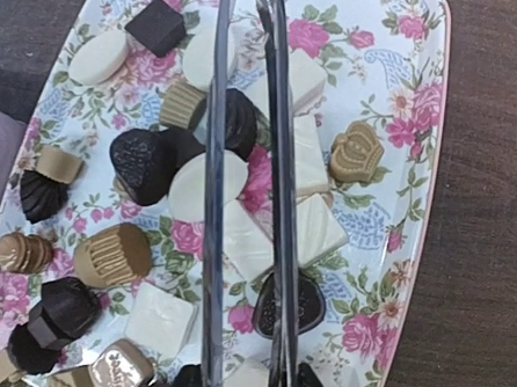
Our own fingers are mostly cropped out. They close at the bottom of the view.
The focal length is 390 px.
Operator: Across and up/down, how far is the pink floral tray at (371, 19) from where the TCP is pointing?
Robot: 7.1cm to the right, 8.3cm up
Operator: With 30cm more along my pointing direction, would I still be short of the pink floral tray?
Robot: nope
